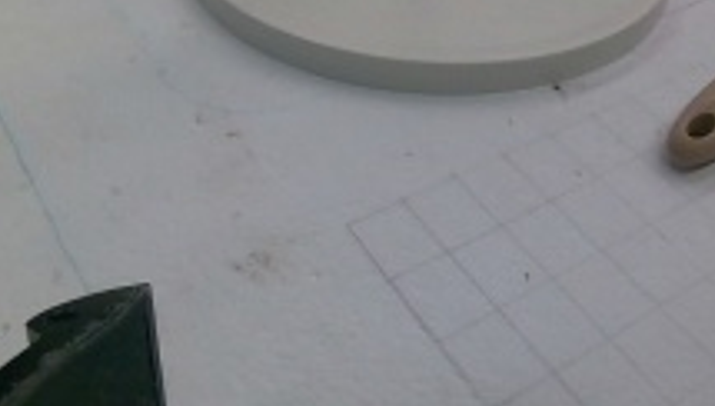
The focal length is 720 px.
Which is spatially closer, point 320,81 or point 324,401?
point 324,401

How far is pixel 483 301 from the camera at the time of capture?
7.72 inches

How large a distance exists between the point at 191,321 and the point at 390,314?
0.05 meters

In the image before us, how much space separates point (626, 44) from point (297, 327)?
0.560 feet

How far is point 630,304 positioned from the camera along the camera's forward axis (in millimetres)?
194

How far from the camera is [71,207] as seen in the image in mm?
223

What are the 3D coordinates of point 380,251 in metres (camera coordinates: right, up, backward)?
(0.007, -0.014, -0.209)

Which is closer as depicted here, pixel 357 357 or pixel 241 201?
pixel 357 357

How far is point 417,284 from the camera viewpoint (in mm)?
200

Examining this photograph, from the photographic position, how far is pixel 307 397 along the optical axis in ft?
0.58

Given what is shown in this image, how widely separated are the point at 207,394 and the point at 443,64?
136 millimetres

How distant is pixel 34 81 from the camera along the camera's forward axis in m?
0.27

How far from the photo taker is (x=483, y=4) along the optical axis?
0.28 m

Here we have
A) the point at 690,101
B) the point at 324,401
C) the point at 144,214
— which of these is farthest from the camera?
the point at 690,101

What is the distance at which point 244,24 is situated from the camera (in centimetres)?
27.5

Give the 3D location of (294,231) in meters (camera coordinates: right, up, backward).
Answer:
(-0.018, -0.009, -0.215)

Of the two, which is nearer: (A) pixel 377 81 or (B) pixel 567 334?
(B) pixel 567 334

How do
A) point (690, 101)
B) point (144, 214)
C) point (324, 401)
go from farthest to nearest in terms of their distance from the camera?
point (690, 101) → point (144, 214) → point (324, 401)

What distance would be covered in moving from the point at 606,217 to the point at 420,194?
0.06 metres

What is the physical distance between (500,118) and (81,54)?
151mm

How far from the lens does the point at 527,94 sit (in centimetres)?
25.8

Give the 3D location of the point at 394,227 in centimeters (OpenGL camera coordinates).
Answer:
(1.1, -0.8, -21.5)

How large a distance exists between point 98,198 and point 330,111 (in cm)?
7.9
